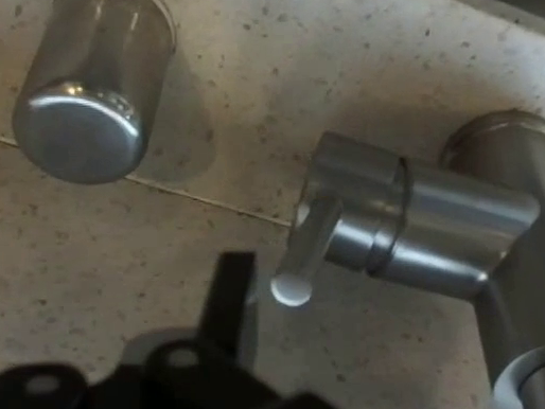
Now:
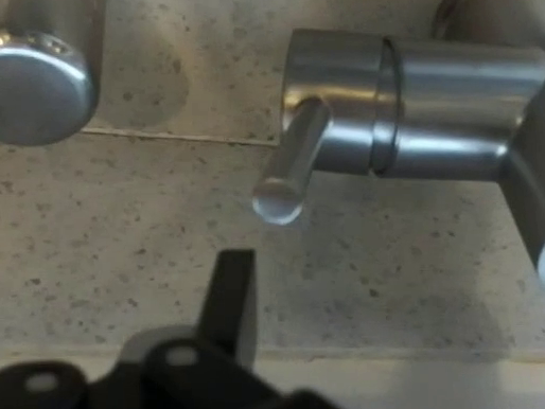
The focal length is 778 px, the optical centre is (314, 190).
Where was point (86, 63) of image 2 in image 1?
[141, 122]
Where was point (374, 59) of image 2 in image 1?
[389, 174]
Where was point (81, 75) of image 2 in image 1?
[134, 133]
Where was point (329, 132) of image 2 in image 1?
[337, 229]
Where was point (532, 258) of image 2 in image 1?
[491, 378]
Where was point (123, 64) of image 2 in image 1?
[163, 123]
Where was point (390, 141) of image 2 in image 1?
[388, 248]
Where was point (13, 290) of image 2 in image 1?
[20, 306]
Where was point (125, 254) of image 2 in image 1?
[126, 294]
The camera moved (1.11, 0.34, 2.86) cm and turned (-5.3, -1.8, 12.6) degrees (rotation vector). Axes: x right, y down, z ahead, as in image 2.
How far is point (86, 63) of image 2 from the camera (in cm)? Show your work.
Match in image 1: (141, 122)
Lens distortion: small
Corrected for the turn = (141, 122) rotated by (5.3, 1.8, -12.6) degrees = (146, 87)
Shift in x = 146 - 86 = 60 px
Pixels from centre = 146 - 314 = -168 px
Depth = (focal length * move right - pixels from centre * move ahead) / shift = (778 * 1.11 - (-168) * 2.86) / 60 = (863.58 - (-480.48)) / 60 = 1344.06 / 60 = 22.4 cm
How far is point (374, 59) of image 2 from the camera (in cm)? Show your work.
Match in image 1: (389, 174)
Lens distortion: small
Corrected for the turn = (389, 174) rotated by (5.3, 1.8, -12.6) degrees = (401, 83)
Shift in x = 401 - 374 = 27 px
Pixels from centre = 401 - 314 = 87 px
Depth = (focal length * move right - pixels from centre * move ahead) / shift = (778 * 1.11 - 87 * 2.86) / 27 = (863.58 - 248.82) / 27 = 614.76 / 27 = 22.8 cm
